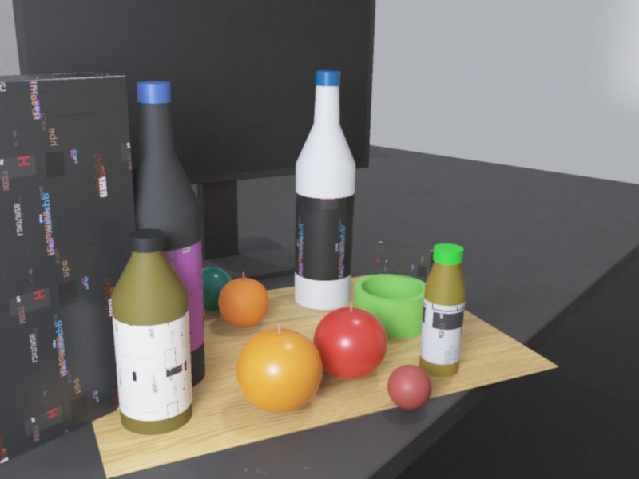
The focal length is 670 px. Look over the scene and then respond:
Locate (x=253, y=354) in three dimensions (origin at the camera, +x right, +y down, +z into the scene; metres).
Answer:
(-0.061, 0.106, 0.620)

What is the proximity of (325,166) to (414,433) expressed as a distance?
0.348m

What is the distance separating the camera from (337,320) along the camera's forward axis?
2.258 ft

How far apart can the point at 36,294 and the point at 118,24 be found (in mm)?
451

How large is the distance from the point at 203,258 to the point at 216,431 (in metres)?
0.457

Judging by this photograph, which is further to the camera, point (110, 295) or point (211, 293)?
point (211, 293)

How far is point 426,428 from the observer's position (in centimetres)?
63.2

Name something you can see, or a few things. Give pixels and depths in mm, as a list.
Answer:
- bottle [324,205]: 841 mm
- monitor [219,89]: 959 mm
- ball [409,387]: 634 mm

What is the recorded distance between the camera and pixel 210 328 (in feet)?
2.696

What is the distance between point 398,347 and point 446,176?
0.986 metres

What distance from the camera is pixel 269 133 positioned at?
3.338ft

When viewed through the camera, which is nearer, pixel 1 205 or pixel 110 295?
pixel 1 205

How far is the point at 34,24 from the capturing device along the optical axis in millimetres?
822

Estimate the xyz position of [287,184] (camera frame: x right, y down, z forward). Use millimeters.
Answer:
(-76, -128, 1578)

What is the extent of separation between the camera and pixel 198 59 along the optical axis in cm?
93.3

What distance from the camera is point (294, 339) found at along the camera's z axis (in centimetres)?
63.0

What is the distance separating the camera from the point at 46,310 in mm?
565

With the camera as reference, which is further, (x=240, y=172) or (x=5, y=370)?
(x=240, y=172)
